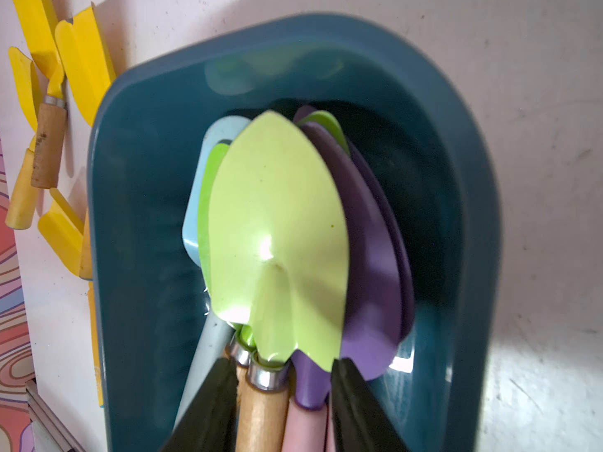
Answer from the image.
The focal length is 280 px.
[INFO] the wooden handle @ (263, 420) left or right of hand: left
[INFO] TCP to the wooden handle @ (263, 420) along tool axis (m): 0.006
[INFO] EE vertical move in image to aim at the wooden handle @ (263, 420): down
